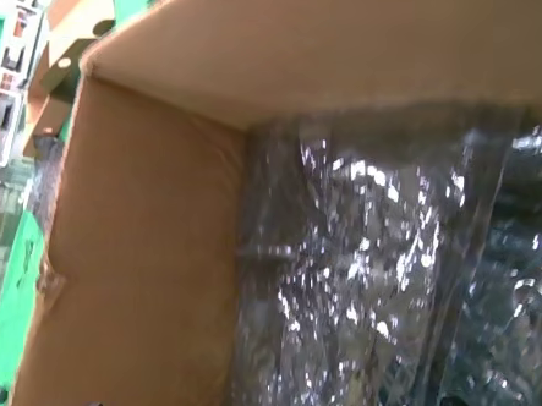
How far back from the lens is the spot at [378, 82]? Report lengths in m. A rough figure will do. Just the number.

0.19

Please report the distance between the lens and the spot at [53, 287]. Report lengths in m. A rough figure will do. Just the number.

0.23

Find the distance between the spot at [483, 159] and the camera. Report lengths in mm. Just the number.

197

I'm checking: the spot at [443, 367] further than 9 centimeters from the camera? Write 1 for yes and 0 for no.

1

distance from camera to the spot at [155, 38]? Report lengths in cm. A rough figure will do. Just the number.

19

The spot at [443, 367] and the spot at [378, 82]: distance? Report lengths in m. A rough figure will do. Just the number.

0.12

